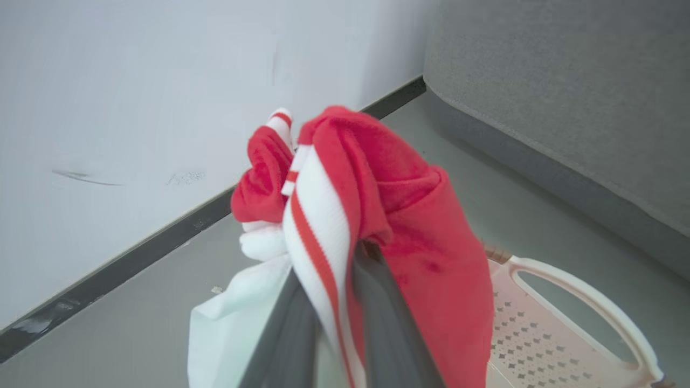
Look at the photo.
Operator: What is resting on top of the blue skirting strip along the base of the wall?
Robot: The skirting strip is black rather than blue, and nothing is resting on top of it.
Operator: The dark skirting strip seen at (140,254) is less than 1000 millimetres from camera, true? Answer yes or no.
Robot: Yes.
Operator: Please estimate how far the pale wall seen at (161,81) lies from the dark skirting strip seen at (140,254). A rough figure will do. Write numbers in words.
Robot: Two hundred ninety-eight millimetres.
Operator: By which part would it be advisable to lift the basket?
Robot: By its curved handle.
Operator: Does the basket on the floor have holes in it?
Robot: Yes, it does.
